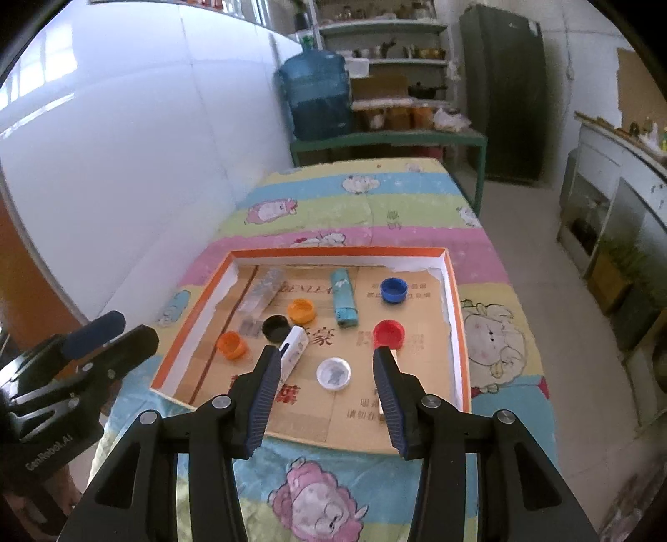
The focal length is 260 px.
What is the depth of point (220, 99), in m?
0.471
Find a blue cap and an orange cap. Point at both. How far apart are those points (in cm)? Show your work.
Blue cap: pixel (394, 288), depth ≈ 29.3 cm
Orange cap: pixel (230, 345), depth ≈ 26.9 cm
Gap across the image ≈ 19.7 cm
Depth gap = 29.3 − 26.9 = 2.4 cm
Total distance = √(gap across the image² + depth gap²) = √(19.7² + 2.4²) = 19.8 cm
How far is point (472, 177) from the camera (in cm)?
166.8
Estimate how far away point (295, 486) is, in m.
0.162
